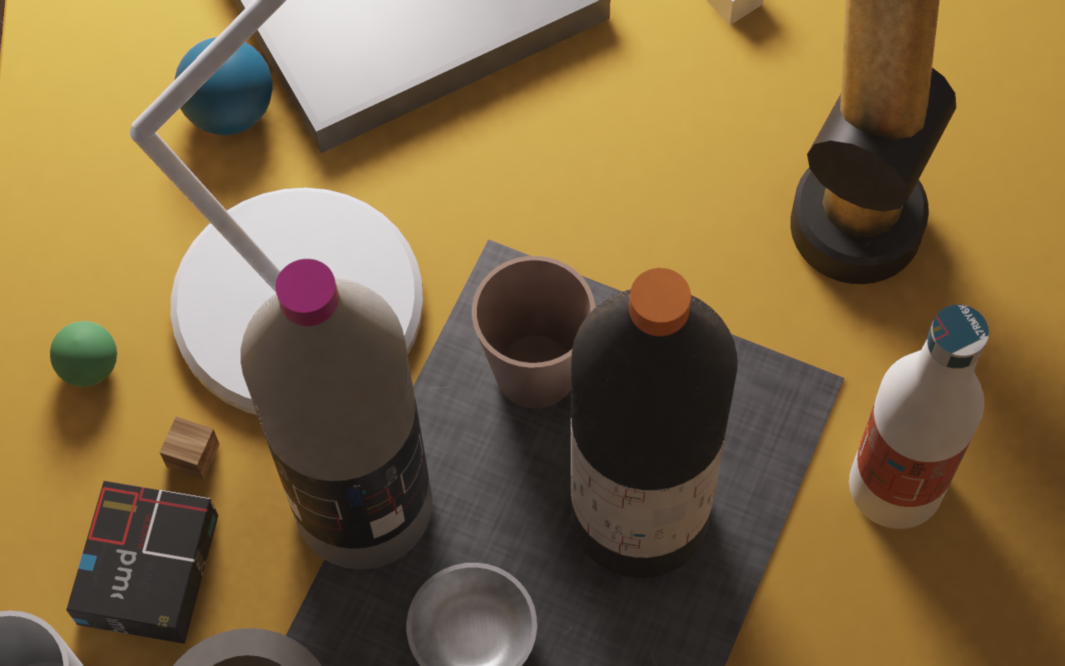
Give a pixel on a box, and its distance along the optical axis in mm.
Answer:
[143, 562], 1232 mm

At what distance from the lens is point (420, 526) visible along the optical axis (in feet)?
4.11

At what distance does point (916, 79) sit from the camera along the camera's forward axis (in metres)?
1.16

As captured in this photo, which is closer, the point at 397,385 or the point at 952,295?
the point at 397,385

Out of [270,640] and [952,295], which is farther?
[952,295]

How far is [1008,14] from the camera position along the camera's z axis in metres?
1.43

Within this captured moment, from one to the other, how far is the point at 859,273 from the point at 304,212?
0.37 m

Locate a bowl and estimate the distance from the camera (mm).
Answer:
(472, 618), 1241 mm

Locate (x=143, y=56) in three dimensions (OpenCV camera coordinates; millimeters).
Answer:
(-276, -196, 1426)

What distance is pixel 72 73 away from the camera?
4.661ft

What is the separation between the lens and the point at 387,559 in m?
1.25

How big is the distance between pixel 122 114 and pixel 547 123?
297 millimetres

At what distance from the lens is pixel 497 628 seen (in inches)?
48.73

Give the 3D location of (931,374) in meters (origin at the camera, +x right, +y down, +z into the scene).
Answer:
(0.218, 0.022, 1.098)

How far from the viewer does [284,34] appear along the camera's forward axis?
56.23 inches

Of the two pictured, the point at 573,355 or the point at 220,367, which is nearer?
the point at 573,355

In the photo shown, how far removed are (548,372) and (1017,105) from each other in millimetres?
410

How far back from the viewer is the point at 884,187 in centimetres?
122.5

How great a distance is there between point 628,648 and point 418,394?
0.711 ft
